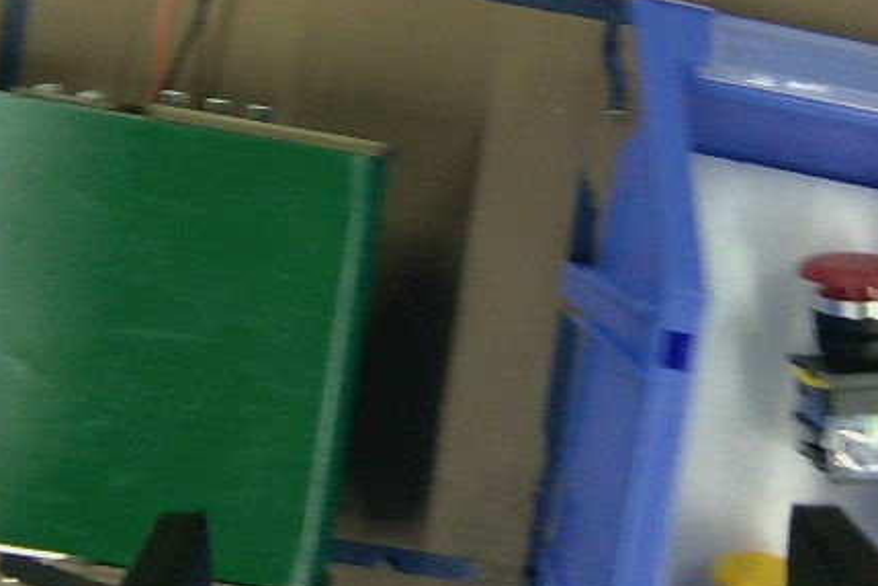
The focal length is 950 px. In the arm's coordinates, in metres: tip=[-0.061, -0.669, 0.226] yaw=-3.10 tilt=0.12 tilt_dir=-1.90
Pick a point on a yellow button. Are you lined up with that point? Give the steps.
Yellow button: pixel (750, 578)
Spot straight below the gripper: (433, 340)
Error right in the picture: about 0.116 m
Error up in the picture: about -0.088 m
Picture right, in the arm's axes = (cos(yaw), sin(yaw)) = (cos(-3.10), sin(-3.10)) = (-0.999, -0.042)
Picture up, in the arm's axes = (-sin(yaw), cos(yaw)) = (0.042, -0.999)
Move = error right * picture right + error up * picture up = 0.116 * (-0.999, -0.042) + (-0.088) * (0.042, -0.999) = (-0.120, 0.083) m
Goal = tip + move = (-0.061, -0.669) + (-0.120, 0.083) = (-0.181, -0.586) m
Length of the move = sqrt((-0.120)^2 + 0.083^2) = 0.146 m
Lined up (within 0.02 m)? 0.146 >= 0.02, so no
